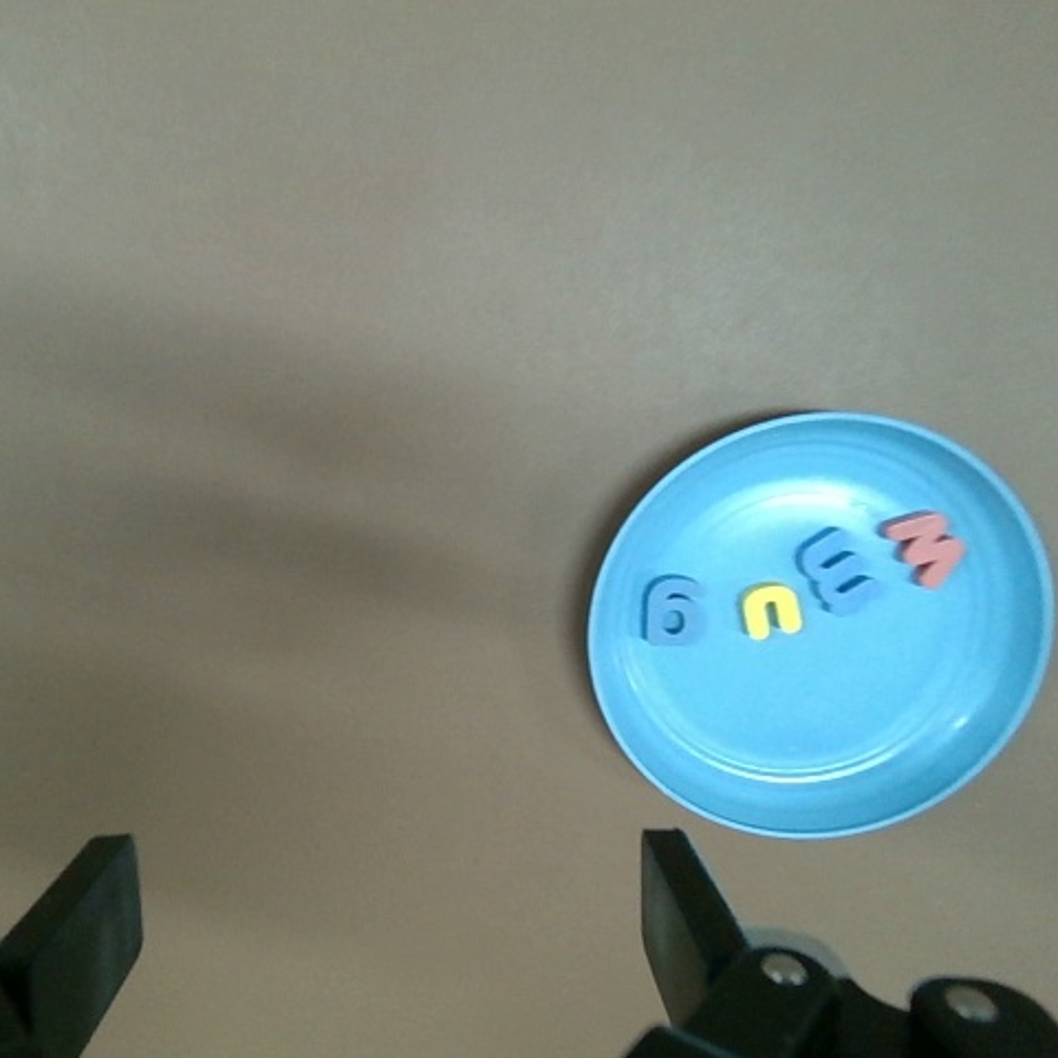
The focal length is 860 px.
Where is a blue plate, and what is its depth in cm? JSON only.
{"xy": [823, 607], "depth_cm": 38.4}
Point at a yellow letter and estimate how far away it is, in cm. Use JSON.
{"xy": [763, 600], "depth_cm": 38.0}
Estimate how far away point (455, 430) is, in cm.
38.6
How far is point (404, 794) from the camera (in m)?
0.428
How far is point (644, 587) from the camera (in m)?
0.386
